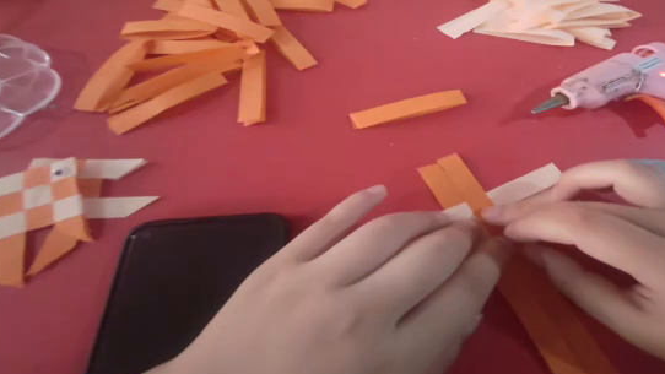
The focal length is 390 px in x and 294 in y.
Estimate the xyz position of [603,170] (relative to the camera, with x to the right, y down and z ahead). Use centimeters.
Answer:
(12.8, -0.7, 17.1)

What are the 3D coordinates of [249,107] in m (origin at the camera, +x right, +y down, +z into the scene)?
(-0.053, -0.066, 0.249)

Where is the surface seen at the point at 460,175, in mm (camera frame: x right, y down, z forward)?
(73, -8, 223)

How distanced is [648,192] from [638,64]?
117mm

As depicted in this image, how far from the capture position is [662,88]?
0.641 feet

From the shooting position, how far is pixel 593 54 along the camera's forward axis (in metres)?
0.226

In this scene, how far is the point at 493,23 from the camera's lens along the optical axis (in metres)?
0.234

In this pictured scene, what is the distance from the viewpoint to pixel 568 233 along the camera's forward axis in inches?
6.29

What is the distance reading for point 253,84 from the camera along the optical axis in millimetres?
250

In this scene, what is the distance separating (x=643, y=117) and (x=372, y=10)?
0.712 feet

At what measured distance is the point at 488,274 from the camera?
7.19 inches

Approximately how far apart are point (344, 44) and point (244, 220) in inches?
6.26

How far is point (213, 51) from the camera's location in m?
0.253

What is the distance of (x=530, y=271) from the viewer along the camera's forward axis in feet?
0.661

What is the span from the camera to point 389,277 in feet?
0.555
